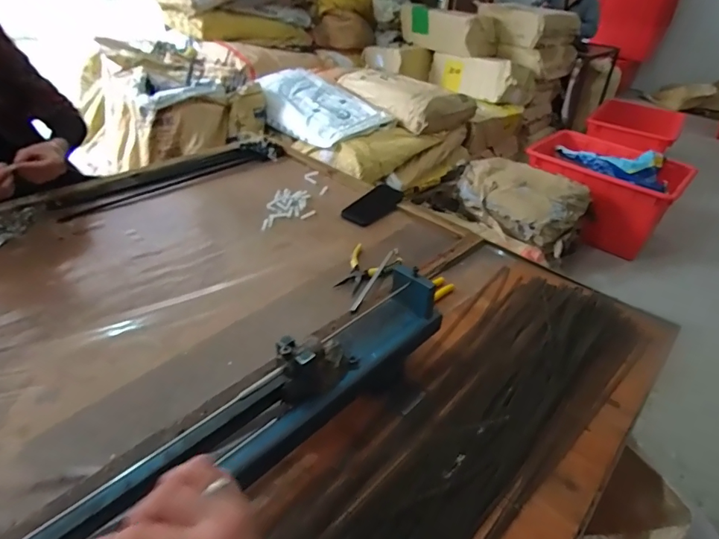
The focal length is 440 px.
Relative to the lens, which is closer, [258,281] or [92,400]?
[92,400]

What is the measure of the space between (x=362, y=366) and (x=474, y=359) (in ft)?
0.683

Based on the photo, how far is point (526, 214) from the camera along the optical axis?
1889mm

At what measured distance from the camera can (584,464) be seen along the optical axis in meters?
0.550

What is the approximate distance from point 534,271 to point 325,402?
53.6cm

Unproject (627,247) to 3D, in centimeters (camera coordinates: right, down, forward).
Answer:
(124.0, -10.2, 195.9)

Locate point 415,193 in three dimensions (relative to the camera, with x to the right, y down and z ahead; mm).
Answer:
(271, -363, 2106)

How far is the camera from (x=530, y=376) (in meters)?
0.642

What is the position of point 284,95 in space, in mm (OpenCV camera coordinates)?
(-331, -777, 1999)

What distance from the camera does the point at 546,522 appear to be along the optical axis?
0.494 metres

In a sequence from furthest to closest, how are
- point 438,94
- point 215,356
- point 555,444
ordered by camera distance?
point 438,94 → point 215,356 → point 555,444

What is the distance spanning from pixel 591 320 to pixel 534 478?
1.080 ft

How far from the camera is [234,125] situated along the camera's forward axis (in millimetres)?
1996

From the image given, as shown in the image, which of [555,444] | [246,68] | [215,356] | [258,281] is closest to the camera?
[555,444]

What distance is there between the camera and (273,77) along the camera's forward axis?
6.747ft

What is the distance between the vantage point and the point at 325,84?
7.165ft

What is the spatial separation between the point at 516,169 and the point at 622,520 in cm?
159.2

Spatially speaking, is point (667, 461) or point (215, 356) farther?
point (667, 461)

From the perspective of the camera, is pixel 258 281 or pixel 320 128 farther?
pixel 320 128

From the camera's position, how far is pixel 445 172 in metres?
2.181

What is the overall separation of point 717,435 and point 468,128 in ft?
5.664

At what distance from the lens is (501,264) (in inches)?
34.85

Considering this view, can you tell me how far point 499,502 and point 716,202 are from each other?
96.41 inches
